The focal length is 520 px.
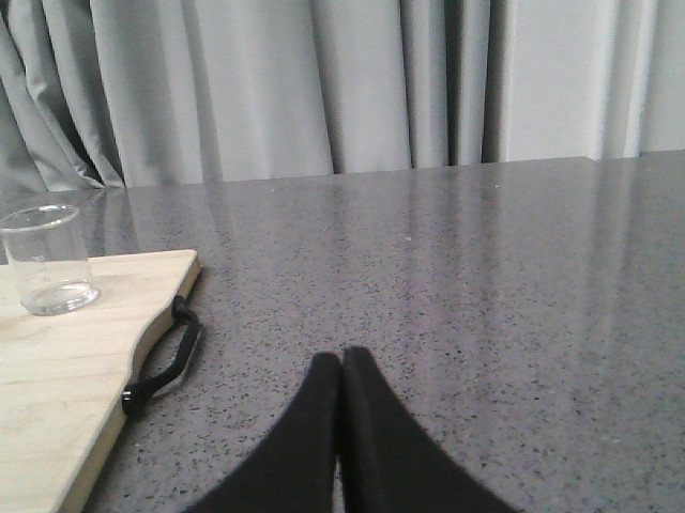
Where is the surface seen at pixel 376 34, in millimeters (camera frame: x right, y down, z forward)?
(39, -273, 683)

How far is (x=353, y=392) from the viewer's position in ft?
0.304

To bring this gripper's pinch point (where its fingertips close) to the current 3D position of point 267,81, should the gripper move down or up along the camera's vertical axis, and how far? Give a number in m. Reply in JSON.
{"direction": "up", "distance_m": 0.248}

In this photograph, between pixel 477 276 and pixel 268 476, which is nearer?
pixel 268 476

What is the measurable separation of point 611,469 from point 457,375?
85mm

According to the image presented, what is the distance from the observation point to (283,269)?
0.432m

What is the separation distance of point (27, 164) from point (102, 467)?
2.122 feet

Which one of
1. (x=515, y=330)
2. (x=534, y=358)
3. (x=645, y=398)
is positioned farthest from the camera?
(x=515, y=330)

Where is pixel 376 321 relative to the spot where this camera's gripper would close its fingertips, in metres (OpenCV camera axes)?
(0.019, 0.018, 0.225)

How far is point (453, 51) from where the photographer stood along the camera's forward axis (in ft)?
2.334

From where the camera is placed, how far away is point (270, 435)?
8.0 centimetres

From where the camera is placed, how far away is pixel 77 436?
22.9 centimetres

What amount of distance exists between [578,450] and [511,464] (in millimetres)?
31

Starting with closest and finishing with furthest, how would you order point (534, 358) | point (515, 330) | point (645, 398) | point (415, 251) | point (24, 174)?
point (645, 398)
point (534, 358)
point (515, 330)
point (415, 251)
point (24, 174)

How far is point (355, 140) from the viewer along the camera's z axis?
742 millimetres

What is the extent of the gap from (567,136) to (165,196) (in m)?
0.549

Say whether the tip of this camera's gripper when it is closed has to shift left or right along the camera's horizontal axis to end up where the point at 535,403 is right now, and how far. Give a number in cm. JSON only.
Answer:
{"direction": "right", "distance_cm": 9.2}

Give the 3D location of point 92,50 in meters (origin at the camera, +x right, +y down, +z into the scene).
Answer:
(-0.328, -0.252, 0.684)

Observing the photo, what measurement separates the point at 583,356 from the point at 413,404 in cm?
10.3

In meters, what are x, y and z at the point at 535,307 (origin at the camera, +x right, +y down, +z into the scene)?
(0.124, 0.041, 0.346)

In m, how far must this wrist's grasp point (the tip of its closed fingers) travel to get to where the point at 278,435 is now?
0.039

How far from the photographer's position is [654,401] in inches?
9.97

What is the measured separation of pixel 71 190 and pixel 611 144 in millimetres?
752

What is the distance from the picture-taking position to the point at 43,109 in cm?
68.2

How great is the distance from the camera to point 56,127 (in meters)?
0.696

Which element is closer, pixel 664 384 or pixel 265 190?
pixel 664 384

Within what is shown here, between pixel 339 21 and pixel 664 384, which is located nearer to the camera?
pixel 664 384
